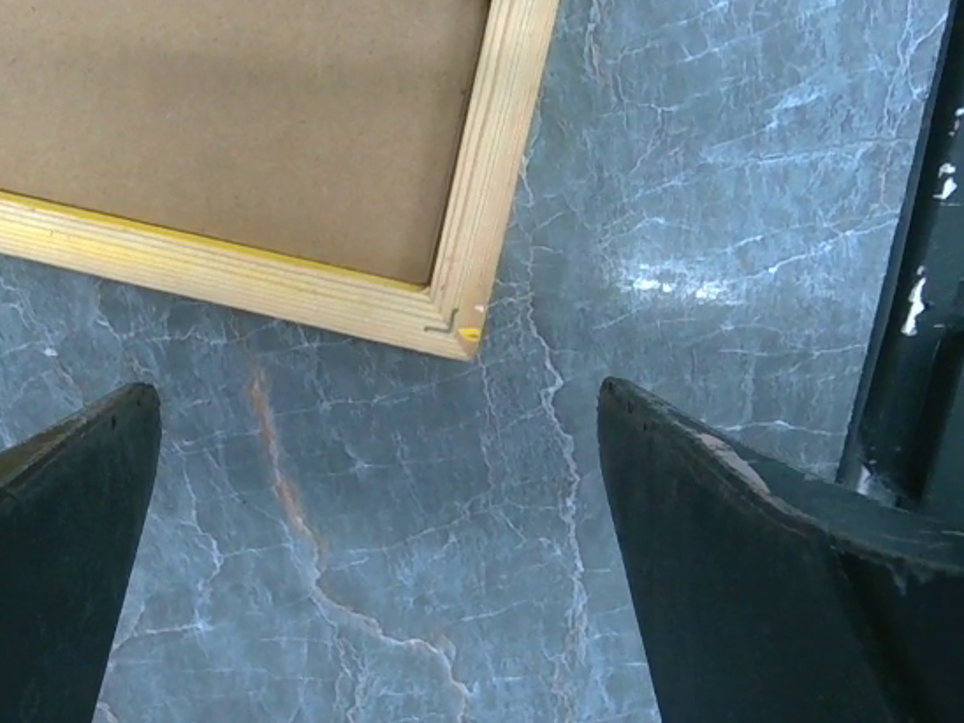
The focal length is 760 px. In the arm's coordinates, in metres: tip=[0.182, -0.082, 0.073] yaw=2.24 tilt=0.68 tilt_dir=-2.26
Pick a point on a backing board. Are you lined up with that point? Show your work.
Backing board: pixel (102, 37)
Going straight down, the gripper lands at: (406, 339)
Gap right in the image ≈ -0.081 m
Gap up in the image ≈ 0.075 m
Image right, in the arm's axes = (cos(yaw), sin(yaw)) = (cos(2.24), sin(2.24)) = (-0.620, 0.784)
Image up, in the arm's axes = (-sin(yaw), cos(yaw)) = (-0.784, -0.620)
Move = gap right × image right + gap up × image up = -0.081 × (-0.620, 0.784) + 0.075 × (-0.784, -0.620) = (-0.009, -0.110) m
Goal = tip + move = (0.182, -0.082) + (-0.009, -0.110) = (0.173, -0.192) m
Length of the move = √((-0.009)² + (-0.110)²) = 0.110 m
Lined up (within 0.02 m)? 0.110 ≥ 0.02, so no
